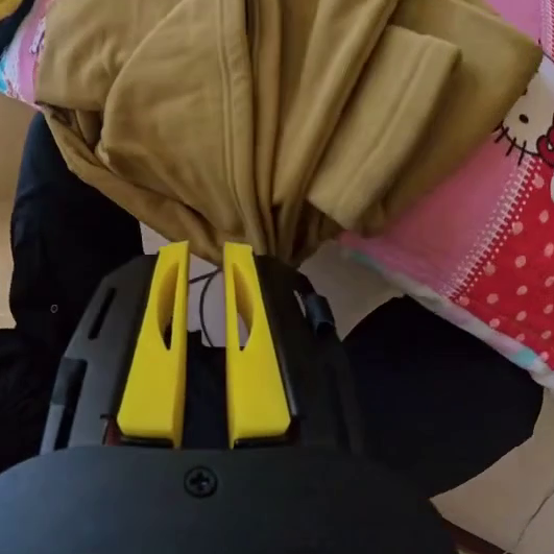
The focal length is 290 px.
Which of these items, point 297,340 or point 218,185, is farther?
point 218,185

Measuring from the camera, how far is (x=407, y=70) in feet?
0.405

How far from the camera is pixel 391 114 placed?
0.133 m

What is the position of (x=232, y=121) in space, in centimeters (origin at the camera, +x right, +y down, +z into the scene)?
(-2.4, -9.6, 16.4)

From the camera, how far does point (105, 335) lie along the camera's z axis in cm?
7.0

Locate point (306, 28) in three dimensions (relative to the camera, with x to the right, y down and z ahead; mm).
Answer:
(28, -146, 139)

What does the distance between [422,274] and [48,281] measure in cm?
41.2

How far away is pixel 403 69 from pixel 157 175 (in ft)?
0.647

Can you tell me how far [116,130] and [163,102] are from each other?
0.057m

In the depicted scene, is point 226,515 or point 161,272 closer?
point 226,515

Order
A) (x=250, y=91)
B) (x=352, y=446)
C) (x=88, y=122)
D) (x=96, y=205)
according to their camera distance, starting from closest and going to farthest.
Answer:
1. (x=352, y=446)
2. (x=250, y=91)
3. (x=88, y=122)
4. (x=96, y=205)

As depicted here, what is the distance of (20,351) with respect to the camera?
0.825ft

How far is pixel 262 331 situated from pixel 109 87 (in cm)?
26.2

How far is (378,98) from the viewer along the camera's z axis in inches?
5.36

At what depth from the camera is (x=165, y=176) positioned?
217 millimetres

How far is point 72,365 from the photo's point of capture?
0.061m

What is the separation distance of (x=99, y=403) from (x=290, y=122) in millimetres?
167

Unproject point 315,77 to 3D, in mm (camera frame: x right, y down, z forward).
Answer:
(28, -112, 146)

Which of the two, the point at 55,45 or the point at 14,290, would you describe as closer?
the point at 55,45

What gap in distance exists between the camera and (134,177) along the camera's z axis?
0.764 ft

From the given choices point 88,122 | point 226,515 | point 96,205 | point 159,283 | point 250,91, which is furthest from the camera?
point 96,205

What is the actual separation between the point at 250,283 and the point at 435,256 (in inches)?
5.00

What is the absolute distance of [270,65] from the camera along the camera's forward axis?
0.483 ft
